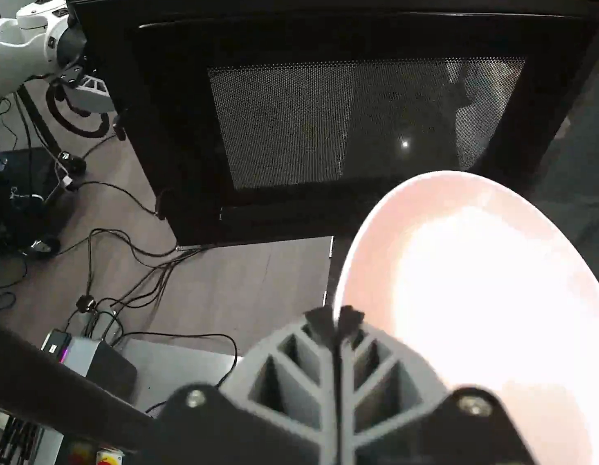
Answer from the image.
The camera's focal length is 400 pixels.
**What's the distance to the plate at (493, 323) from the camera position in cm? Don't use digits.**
Nineteen centimetres.

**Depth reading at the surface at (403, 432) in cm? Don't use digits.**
Seven centimetres.

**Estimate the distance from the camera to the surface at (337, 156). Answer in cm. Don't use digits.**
Forty centimetres.

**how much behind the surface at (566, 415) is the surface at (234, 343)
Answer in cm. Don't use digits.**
One hundred five centimetres.

